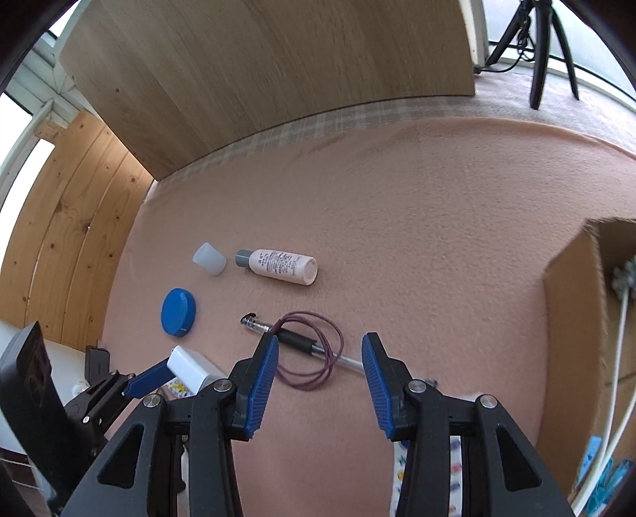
Is point (394, 223) in front of point (384, 399), as seen from the camera? Yes or no?
No.
What is the Euclidean distance between point (438, 189) and point (307, 133)? Reply in plain English.
Approximately 6.6 inches.
Now determine: point (330, 234) or point (390, 372), which is farther from the camera? Reply in plain English.
Point (330, 234), I'd say.
